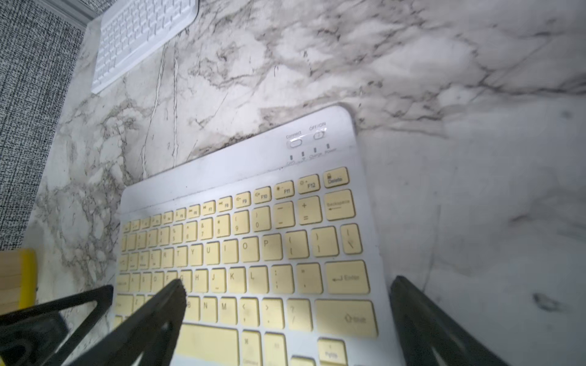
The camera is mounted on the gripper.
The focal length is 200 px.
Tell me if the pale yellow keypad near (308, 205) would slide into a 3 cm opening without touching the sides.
Yes

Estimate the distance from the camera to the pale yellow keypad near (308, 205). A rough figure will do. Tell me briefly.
12 cm from the camera.

